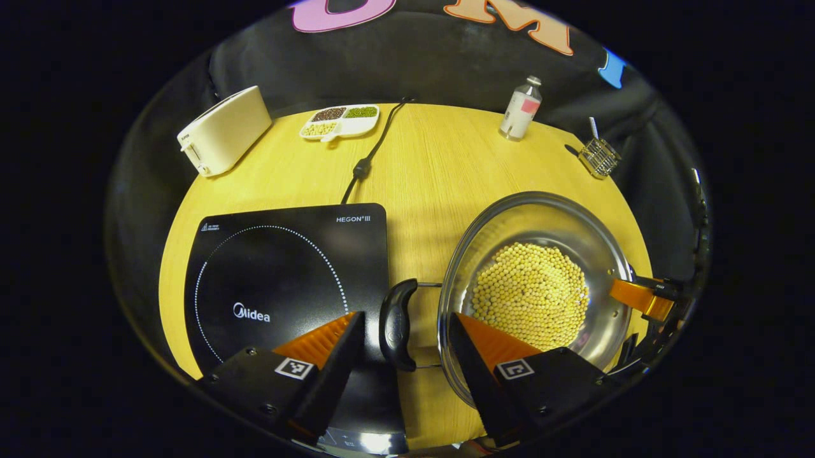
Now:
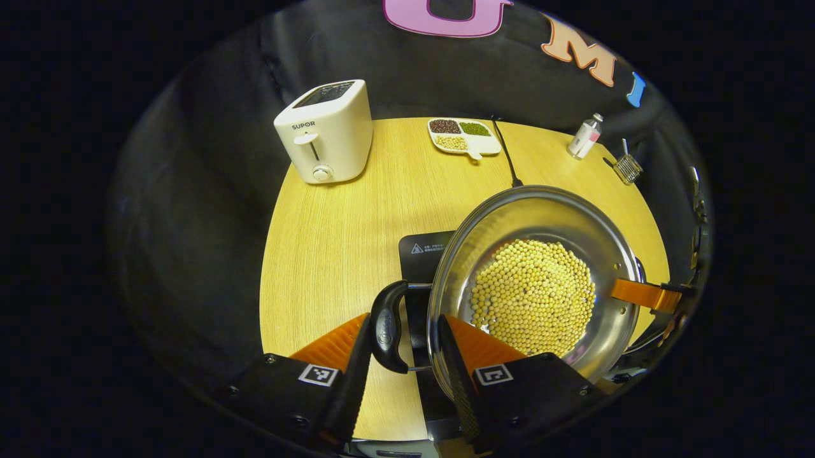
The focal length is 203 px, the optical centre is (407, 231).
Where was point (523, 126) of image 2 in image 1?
[443, 106]
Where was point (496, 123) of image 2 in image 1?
[404, 105]
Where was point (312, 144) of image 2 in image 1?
[192, 149]
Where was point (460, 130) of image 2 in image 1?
[341, 115]
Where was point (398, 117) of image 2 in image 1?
[303, 111]
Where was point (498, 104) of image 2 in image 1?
[404, 84]
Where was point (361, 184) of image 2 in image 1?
[230, 176]
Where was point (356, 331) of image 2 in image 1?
on the gripper
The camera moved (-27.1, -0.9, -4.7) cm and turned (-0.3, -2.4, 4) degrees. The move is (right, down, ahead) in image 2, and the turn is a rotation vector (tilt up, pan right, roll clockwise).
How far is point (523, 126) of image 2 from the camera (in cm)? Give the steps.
Same point in image 1: (443, 106)
Lens distortion: too large to triangulate
Estimated depth ≈ 47.8 cm
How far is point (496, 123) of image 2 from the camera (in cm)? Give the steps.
Same point in image 1: (404, 105)
Lens distortion: too large to triangulate
Estimated depth ≈ 46.8 cm
